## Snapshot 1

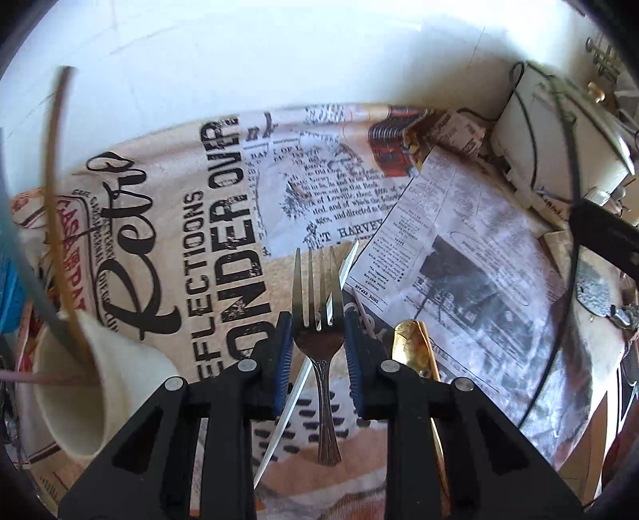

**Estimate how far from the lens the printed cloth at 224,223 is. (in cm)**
21.8

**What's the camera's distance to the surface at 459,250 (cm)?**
22.8

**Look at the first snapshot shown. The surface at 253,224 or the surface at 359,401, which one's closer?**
surface at 359,401

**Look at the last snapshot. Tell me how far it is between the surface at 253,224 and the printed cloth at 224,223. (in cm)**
2.8

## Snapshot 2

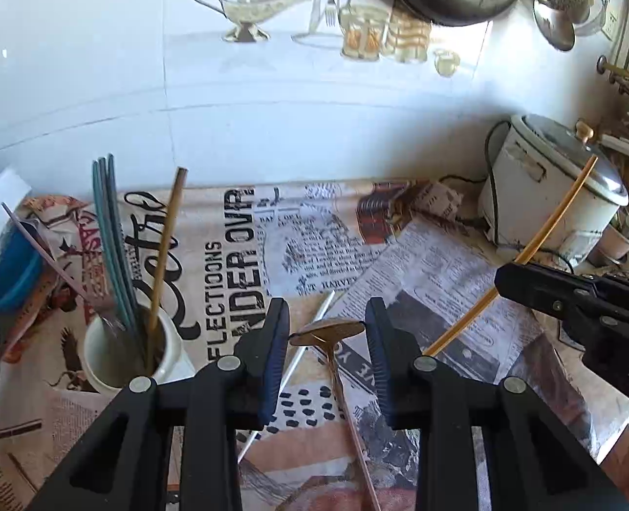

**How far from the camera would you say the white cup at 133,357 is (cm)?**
22.2

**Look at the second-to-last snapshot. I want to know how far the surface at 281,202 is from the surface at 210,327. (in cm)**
13.3

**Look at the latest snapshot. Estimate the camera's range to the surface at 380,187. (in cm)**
44.7

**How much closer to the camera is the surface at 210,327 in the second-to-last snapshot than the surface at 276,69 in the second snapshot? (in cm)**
13.2

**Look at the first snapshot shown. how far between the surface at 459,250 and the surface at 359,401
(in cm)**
21.4

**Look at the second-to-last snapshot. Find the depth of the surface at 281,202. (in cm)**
23.4

